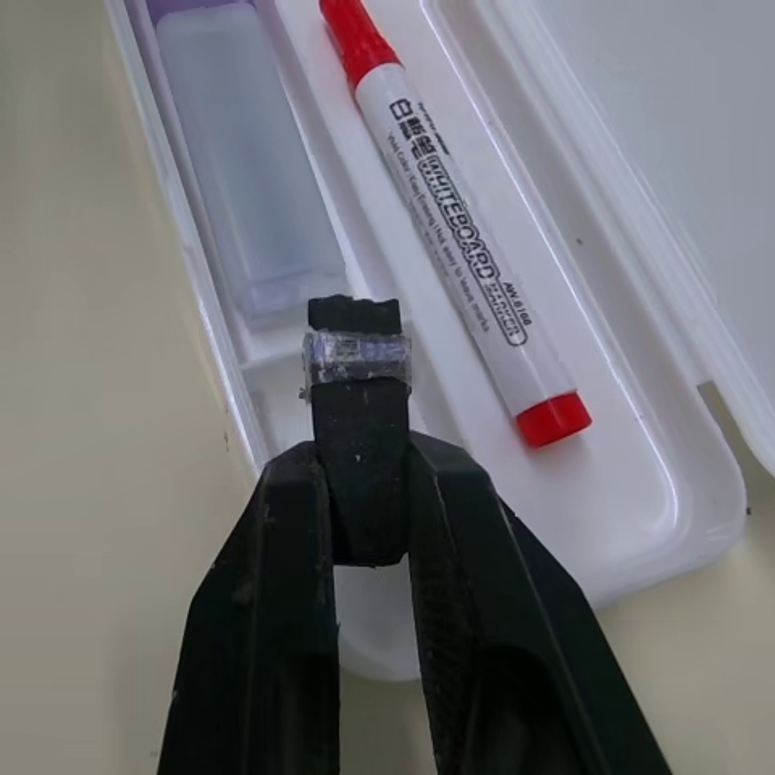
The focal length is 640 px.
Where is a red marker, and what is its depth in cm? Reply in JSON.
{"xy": [536, 386], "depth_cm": 13.3}
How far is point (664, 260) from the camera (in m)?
0.138
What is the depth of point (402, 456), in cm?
9.4
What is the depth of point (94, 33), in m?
0.174
